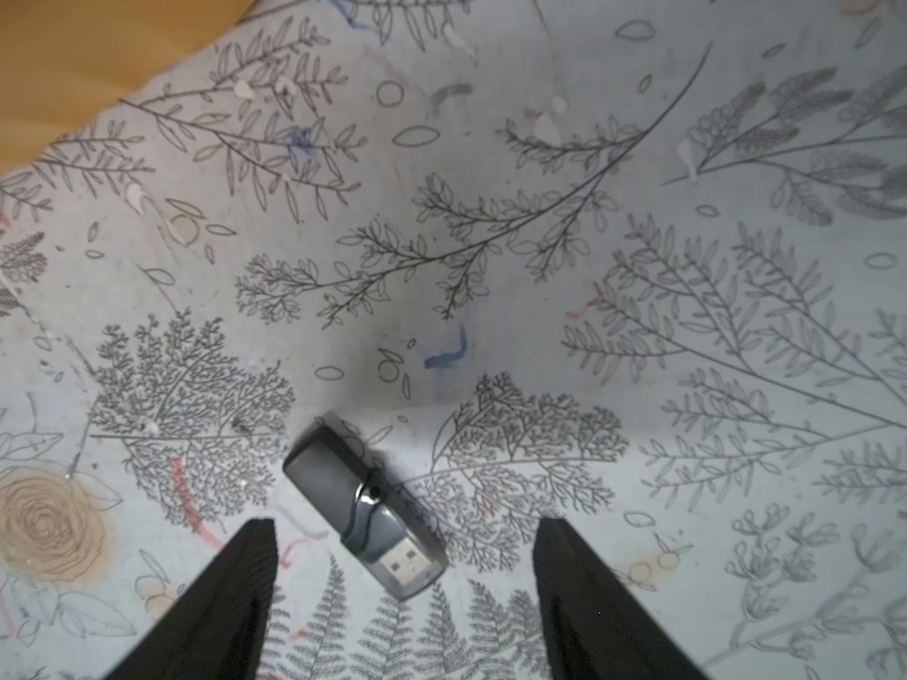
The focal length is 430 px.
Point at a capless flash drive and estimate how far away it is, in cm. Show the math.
Location: (365, 509)
Edge pixels: (302, 435), (431, 584)
Span in the image = sqrt((431 - 302)^2 + (584 - 435)^2) = 197 px
Real span: about 5.6 cm
Depth = focal length * real span / span in the image = 430 * 5.6 / 197 = 12.2 cm
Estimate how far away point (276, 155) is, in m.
0.108
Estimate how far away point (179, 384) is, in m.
0.121
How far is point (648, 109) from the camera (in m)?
0.104
